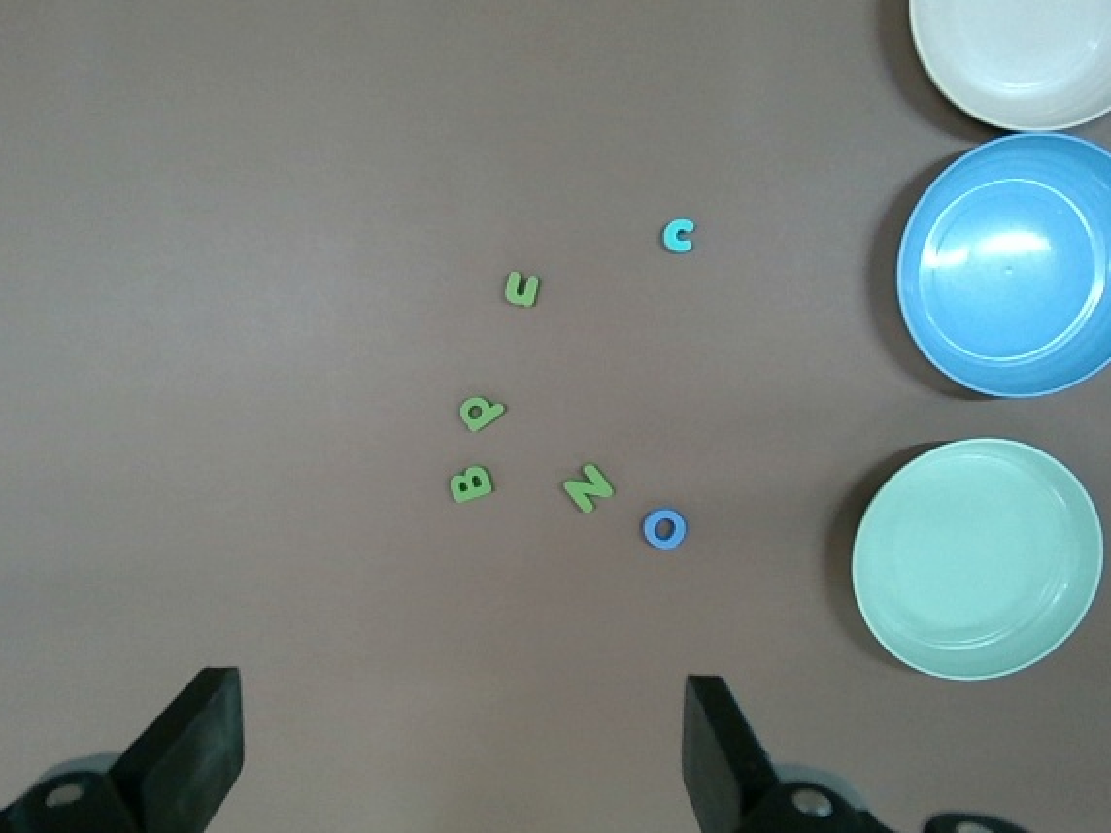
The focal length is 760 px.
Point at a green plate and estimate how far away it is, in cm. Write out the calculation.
Location: (977, 560)
Endpoints: (977, 439), (977, 678)
Apparent size = 678 - 439 = 239 px
Physical size ≈ 19.8 cm
Depth = focal length * physical size / apparent size = 760 * 19.8 / 239 = 63.0 cm
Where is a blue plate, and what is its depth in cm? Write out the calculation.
Location: (1012, 259)
Endpoints: (1011, 136), (1011, 397)
Apparent size = 397 - 136 = 261 px
Physical size ≈ 19.6 cm
Depth = focal length * physical size / apparent size = 760 * 19.6 / 261 = 57.1 cm
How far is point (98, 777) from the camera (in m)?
0.111
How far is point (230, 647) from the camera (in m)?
0.640
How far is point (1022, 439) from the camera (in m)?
0.607
